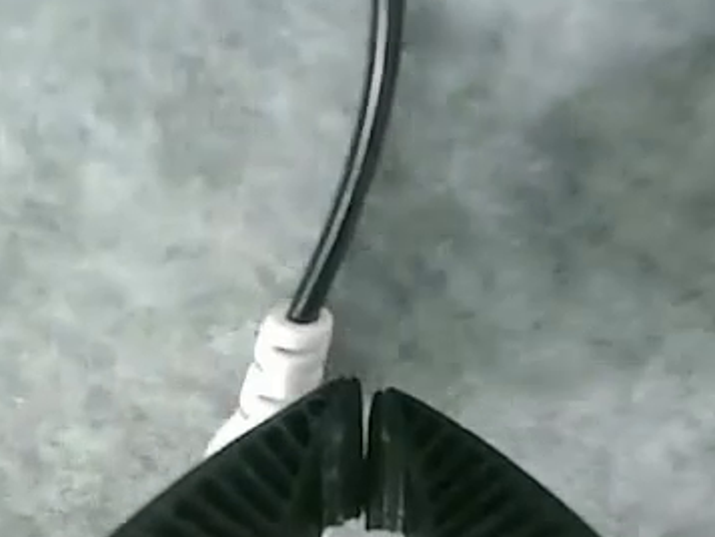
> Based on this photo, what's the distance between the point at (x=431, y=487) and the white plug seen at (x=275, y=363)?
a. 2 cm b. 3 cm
b
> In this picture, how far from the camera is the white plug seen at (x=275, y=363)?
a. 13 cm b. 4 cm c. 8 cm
a
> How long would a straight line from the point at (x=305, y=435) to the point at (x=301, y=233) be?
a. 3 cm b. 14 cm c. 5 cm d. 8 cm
a
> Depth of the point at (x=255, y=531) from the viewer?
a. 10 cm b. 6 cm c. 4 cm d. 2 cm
a
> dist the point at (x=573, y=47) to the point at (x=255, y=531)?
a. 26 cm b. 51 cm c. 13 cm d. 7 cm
d
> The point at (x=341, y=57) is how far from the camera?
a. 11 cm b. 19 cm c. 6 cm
a
